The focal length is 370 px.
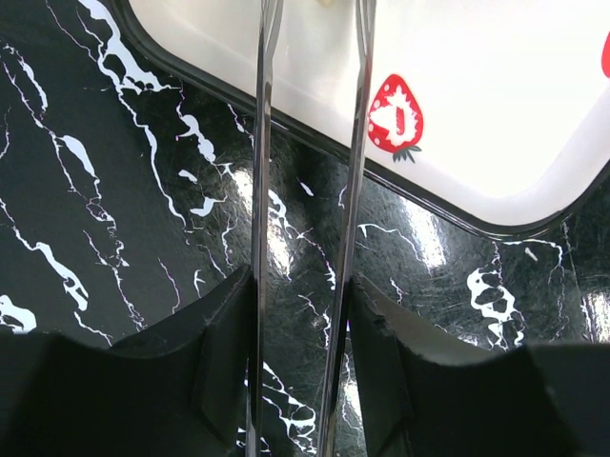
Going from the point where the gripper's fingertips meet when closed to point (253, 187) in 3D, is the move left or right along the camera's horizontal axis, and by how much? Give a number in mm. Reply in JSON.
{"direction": "left", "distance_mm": 29}

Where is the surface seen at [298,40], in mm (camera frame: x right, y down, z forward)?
(-4, -96, 185)

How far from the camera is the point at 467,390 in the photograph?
0.05 m

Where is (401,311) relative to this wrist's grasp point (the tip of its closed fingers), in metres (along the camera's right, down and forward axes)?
(0.028, 0.002, -0.049)

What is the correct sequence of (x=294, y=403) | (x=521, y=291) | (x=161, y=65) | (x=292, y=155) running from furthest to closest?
1. (x=294, y=403)
2. (x=521, y=291)
3. (x=292, y=155)
4. (x=161, y=65)

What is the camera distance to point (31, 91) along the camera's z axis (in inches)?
7.99

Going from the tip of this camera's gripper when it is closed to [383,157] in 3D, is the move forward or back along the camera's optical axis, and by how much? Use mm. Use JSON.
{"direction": "forward", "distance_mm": 48}

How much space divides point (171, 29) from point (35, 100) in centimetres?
9.2

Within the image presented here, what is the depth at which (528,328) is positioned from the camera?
0.786 feet

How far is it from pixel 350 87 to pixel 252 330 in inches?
5.14

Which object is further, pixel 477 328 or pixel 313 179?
pixel 477 328

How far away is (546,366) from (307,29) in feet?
0.62

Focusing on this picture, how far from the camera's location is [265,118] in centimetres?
19.1

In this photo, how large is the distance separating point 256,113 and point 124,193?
9.6 centimetres

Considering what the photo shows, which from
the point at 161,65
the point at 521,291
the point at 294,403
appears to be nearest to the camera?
the point at 161,65

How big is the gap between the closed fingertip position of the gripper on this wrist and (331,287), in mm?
89

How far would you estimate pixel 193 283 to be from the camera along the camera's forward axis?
23.8 cm

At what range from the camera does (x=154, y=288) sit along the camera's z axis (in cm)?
24.1

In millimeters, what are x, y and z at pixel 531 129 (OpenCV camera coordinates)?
(119, -54, 194)

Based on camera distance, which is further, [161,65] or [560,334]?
[560,334]

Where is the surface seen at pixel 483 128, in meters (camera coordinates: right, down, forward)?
(0.094, -0.055, 0.195)

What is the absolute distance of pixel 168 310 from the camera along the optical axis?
0.25 metres

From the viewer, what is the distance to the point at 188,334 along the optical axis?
0.265 ft

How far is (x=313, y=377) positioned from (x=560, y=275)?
17.3cm

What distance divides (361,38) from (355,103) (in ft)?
0.10

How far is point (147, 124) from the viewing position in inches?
8.12

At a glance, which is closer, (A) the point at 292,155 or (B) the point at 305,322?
(A) the point at 292,155
